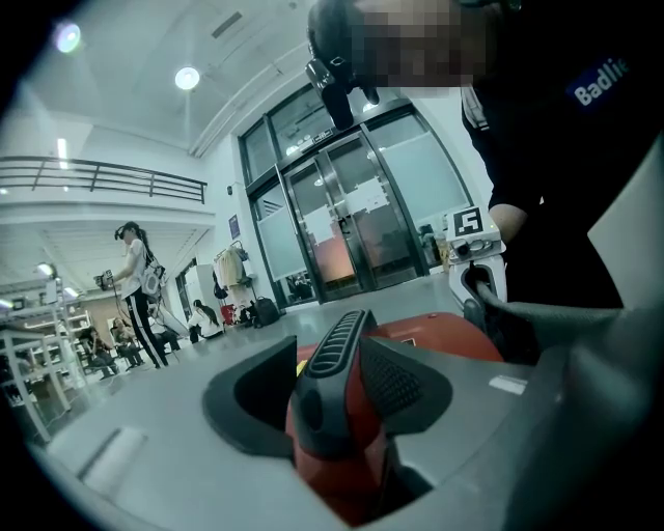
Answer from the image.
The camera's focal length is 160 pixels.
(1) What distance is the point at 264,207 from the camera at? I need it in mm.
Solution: 2953 mm
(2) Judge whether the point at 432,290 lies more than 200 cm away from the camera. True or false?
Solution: false
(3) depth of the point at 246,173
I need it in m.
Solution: 2.98 m
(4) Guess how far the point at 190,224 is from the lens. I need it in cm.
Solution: 256 cm
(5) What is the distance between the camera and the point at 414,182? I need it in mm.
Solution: 1860 mm
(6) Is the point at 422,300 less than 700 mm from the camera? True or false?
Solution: false
